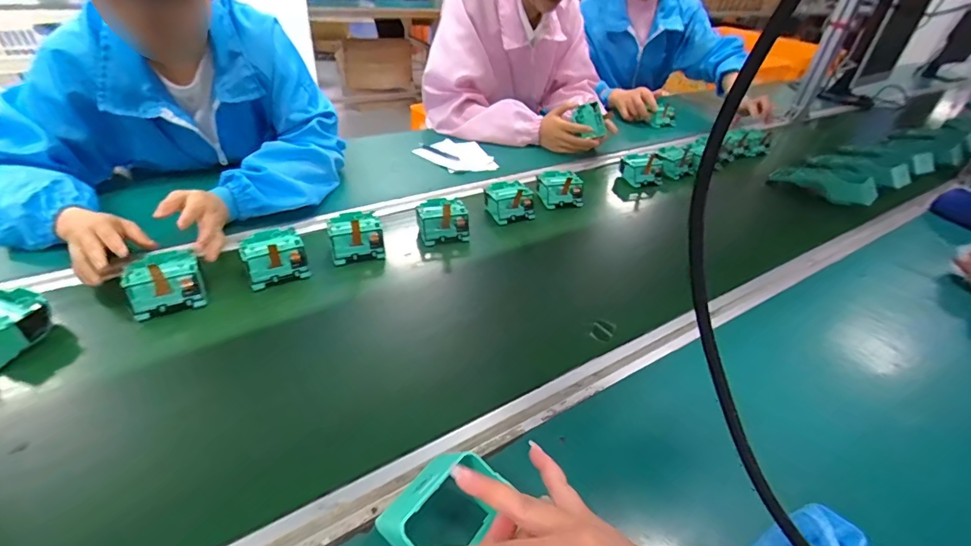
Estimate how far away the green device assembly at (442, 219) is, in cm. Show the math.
Endpoints: (417, 222), (469, 222)
Physical span ≈ 8.2 cm
Span in the image = 469 - 417 = 52 px
Focal length ≈ 450 px
Depth = focal length × physical span / span in the image = 450 × 8.2 / 52 = 71.0 cm
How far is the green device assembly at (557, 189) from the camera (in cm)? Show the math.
Endpoints: (536, 189), (583, 189)
Physical span ≈ 8.6 cm
Span in the image = 583 - 536 = 47 px
Depth = focal length × physical span / span in the image = 450 × 8.6 / 47 = 82.3 cm
